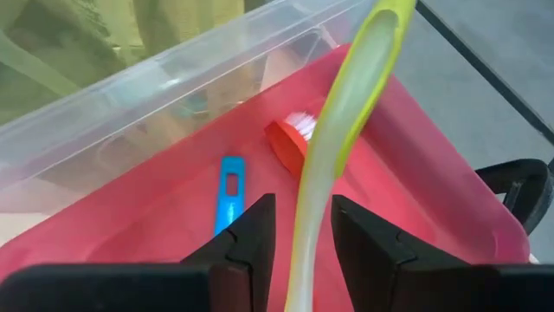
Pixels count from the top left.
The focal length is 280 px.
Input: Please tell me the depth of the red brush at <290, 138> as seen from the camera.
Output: 8.0 inches
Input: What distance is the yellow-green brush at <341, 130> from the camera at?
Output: 4.0 inches
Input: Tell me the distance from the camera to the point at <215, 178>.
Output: 8.4 inches
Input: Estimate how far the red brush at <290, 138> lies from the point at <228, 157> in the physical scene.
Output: 1.9 inches
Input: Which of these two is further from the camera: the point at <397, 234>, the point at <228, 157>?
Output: The point at <228, 157>
